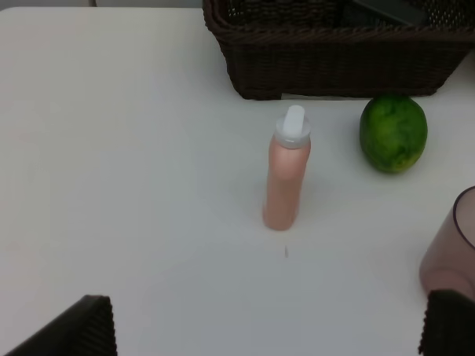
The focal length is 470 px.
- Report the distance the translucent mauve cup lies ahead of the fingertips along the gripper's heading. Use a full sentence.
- Looking down the gripper's axis, the fingertips are behind the translucent mauve cup by 18.3 centimetres.
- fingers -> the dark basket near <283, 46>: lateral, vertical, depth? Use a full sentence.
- The arm brings its fingertips to the dark basket near <283, 46> by translating the gripper 2.6 centimetres right, 2.3 centimetres up and 38.4 centimetres forward.
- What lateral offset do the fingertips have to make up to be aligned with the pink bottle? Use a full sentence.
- Lining my fingers up with the pink bottle takes a sideways move of 2.4 centimetres right.
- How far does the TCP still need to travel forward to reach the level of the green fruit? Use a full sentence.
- The remaining forward travel before the fingers are even with the green fruit is 33.1 centimetres.
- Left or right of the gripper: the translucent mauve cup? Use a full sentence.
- Compared with the jaws, the translucent mauve cup is off to the right.
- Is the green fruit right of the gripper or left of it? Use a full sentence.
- The green fruit lies to the gripper's right.
